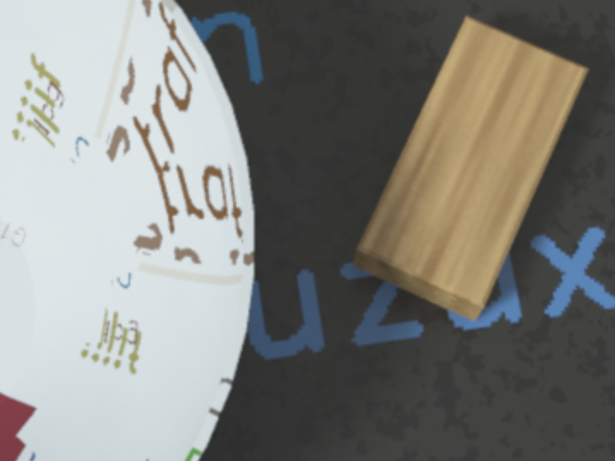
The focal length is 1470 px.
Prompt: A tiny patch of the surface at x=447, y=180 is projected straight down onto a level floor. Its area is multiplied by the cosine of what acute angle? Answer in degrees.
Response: 0 deg

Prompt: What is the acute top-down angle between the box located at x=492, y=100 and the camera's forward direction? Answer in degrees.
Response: 21 deg

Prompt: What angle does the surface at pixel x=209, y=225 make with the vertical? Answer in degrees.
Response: 30 deg

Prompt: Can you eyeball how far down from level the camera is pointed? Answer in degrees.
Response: 75 deg

